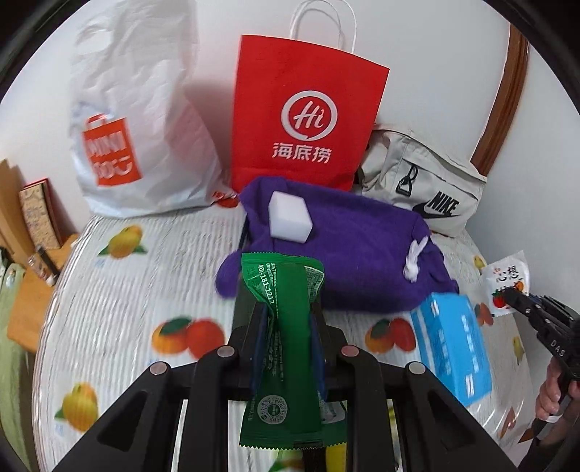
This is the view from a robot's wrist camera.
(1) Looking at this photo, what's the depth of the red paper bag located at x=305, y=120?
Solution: 0.292 metres.
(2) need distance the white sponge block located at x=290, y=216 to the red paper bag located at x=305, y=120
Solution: Close to 0.152 metres.
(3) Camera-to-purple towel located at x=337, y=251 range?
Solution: Roughly 0.325 metres.
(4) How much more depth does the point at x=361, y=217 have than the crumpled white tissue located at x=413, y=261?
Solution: 0.086 metres.
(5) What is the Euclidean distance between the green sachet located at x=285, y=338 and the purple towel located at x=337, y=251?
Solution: 0.235 metres
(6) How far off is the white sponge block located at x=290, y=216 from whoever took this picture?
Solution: That's 0.295 metres.
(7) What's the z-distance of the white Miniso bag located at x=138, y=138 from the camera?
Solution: It's about 0.188 metres away.
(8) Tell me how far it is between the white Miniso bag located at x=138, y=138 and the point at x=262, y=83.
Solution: 0.178 metres or so.
